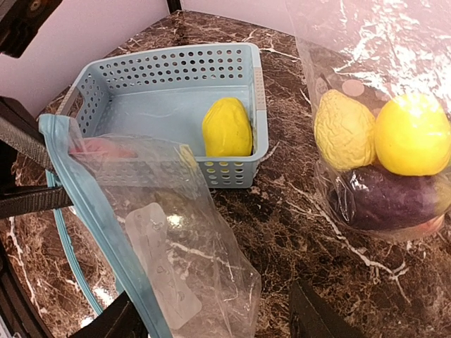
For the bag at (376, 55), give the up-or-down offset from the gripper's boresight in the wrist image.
up 10.3 cm

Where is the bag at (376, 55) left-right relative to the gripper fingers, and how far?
right 11.8 cm

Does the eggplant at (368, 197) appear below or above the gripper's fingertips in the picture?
above

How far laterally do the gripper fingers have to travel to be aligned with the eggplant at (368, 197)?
right 13.9 cm

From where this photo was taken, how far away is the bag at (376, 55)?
about 14.1 cm

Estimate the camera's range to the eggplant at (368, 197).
about 19.4 cm

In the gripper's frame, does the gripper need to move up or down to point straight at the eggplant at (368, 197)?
down

